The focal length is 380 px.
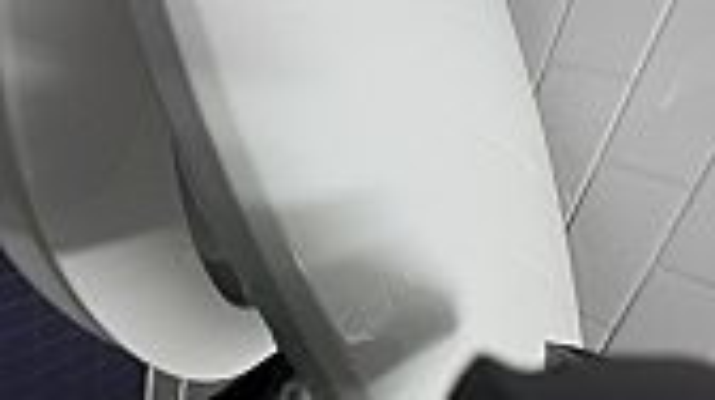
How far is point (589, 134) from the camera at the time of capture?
37.6cm

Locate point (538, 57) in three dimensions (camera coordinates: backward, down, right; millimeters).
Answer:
(-391, -158, 191)

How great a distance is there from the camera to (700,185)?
0.33 metres

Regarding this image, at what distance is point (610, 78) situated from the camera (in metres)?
0.35

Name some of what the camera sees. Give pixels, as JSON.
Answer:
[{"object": "lid", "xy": [393, 159]}, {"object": "seat", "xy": [117, 265]}]

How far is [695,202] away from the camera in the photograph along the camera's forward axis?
1.091 ft

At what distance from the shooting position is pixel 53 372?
0.69 metres

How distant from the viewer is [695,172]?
32.9 centimetres

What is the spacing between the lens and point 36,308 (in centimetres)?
62.7

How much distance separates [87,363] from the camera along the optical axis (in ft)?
2.39
